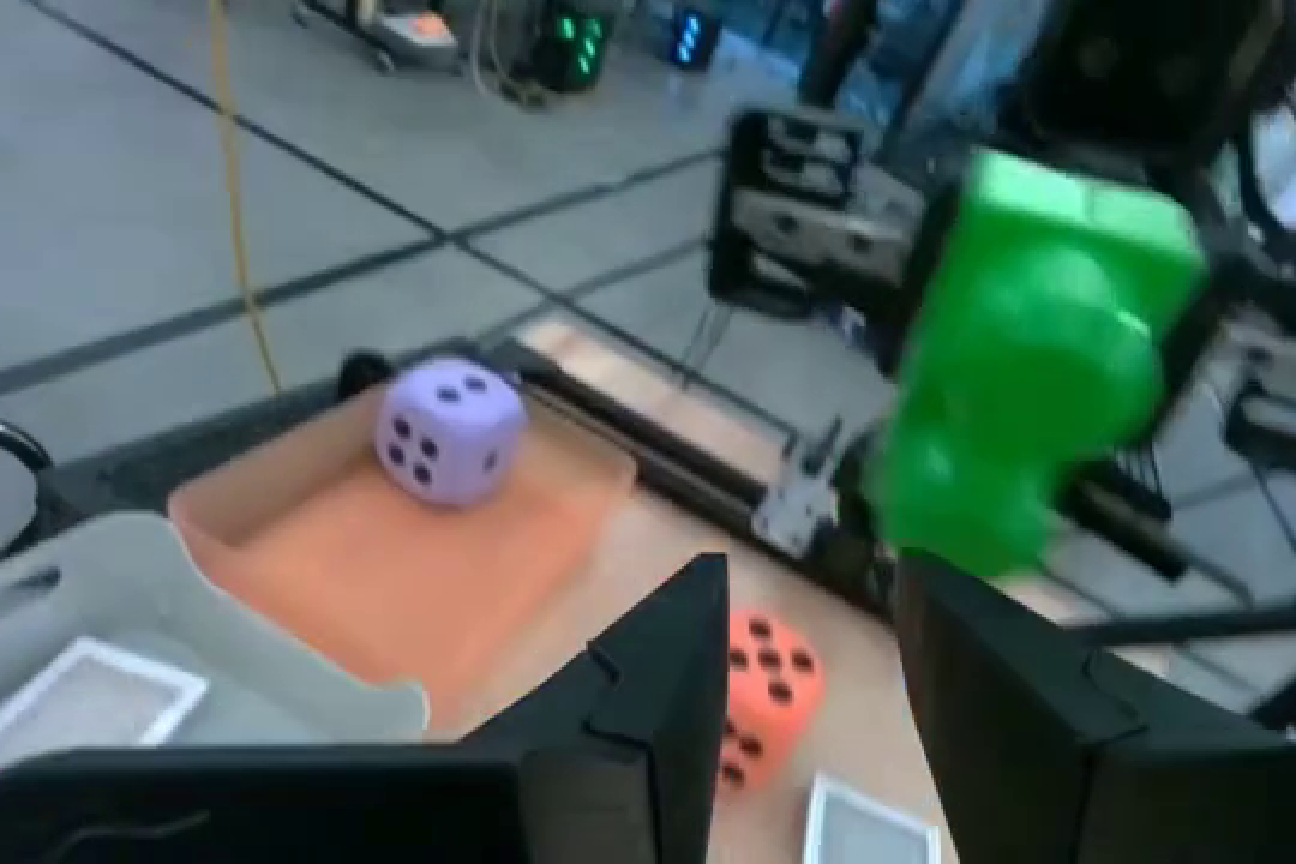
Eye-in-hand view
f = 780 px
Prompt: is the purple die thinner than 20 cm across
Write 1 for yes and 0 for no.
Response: 1

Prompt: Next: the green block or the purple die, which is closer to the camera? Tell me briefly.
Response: Looks like the green block.

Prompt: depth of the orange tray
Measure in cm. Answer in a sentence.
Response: Its depth is about 51.3 cm.

